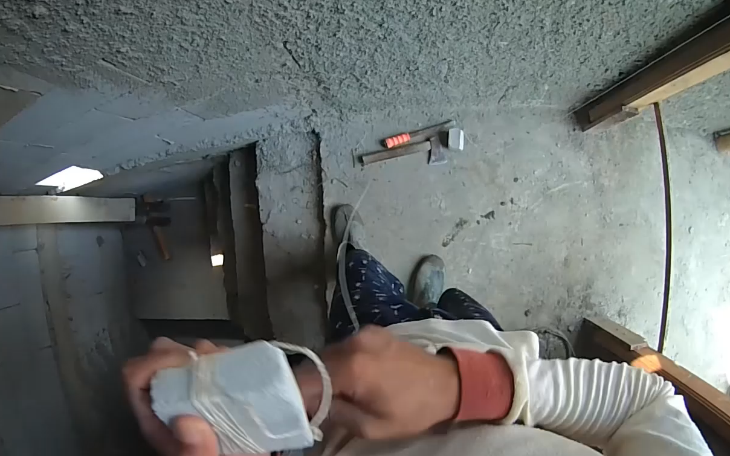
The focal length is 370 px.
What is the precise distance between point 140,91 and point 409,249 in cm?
107.1

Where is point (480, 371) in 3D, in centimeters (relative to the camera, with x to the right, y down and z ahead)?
(9.3, 10.9, 26.8)

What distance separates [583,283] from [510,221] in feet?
1.336

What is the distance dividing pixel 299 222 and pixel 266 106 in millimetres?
480

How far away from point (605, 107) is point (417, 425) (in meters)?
1.350

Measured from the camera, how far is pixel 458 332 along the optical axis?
47.9 centimetres

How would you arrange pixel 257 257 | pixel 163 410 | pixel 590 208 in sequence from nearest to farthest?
pixel 163 410 < pixel 590 208 < pixel 257 257

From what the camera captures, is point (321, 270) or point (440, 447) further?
point (321, 270)

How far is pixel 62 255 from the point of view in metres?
1.849

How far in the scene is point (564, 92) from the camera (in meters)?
1.129

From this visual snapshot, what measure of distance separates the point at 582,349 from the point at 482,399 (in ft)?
3.666

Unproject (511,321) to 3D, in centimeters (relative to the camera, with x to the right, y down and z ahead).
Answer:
(58.2, 34.9, 134.8)

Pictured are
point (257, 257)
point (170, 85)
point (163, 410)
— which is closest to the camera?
point (163, 410)

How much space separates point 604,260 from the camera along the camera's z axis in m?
1.308

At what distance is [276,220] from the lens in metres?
1.480

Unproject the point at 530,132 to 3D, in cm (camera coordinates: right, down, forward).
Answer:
(65.3, -39.9, 134.4)

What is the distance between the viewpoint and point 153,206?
7.500 feet

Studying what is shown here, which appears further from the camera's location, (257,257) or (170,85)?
(257,257)

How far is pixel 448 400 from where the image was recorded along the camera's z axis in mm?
252

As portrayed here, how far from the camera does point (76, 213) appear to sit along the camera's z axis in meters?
1.601

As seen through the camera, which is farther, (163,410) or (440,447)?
(440,447)

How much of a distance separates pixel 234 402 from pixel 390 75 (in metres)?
1.062

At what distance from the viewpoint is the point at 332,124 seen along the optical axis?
1.395 m
